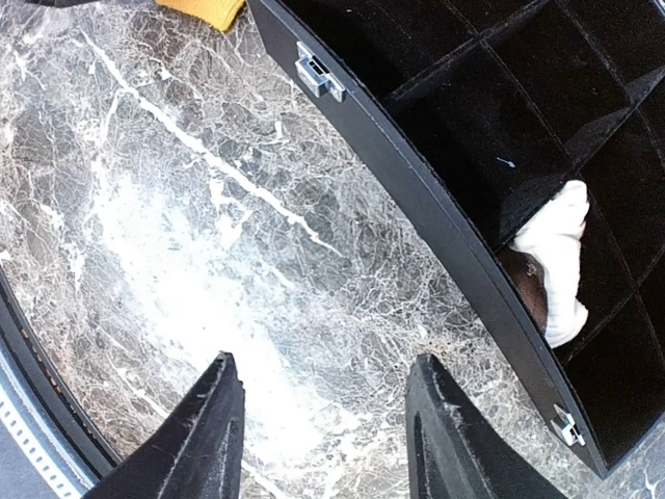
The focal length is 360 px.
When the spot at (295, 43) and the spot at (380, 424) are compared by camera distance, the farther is the spot at (380, 424).
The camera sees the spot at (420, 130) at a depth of 20.5 cm.
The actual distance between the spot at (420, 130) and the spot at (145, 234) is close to 18.9 cm.
